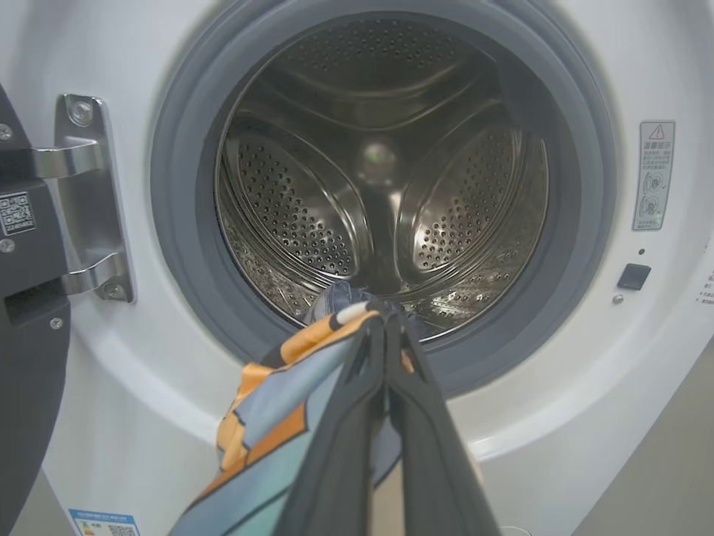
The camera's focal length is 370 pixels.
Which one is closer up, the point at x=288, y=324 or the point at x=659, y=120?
the point at x=659, y=120

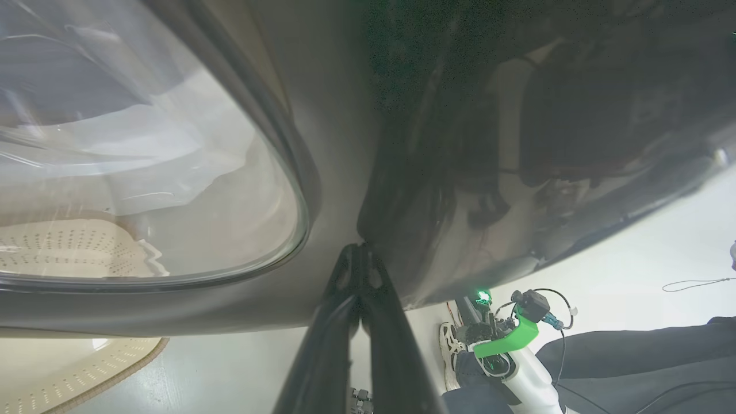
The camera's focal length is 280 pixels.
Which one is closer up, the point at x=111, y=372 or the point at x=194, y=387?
the point at x=111, y=372

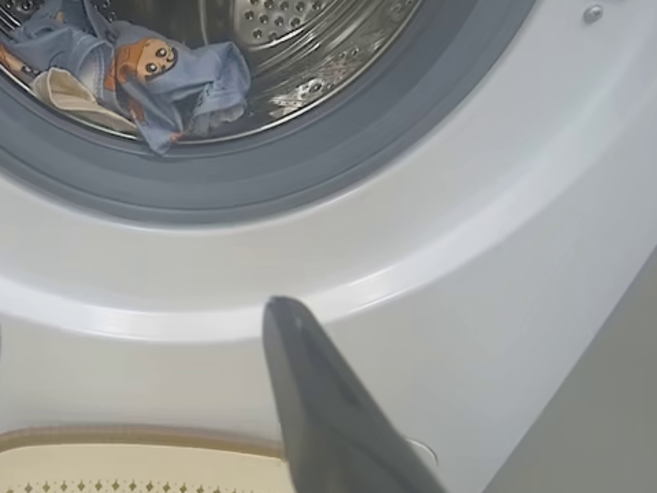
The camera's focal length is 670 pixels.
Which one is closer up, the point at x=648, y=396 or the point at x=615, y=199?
the point at x=615, y=199

